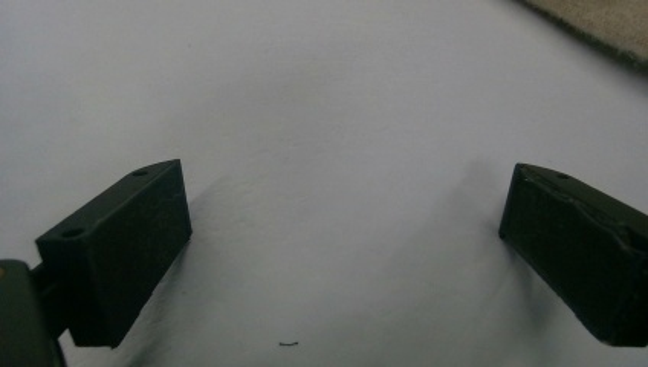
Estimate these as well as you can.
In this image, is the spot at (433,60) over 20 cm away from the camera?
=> no
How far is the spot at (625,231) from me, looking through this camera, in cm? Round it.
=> approximately 6 cm
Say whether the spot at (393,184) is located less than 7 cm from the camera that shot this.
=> no
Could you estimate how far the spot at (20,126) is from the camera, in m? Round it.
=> approximately 0.11 m
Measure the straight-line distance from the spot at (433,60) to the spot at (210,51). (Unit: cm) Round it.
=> approximately 9 cm
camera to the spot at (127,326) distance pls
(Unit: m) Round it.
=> approximately 0.06 m
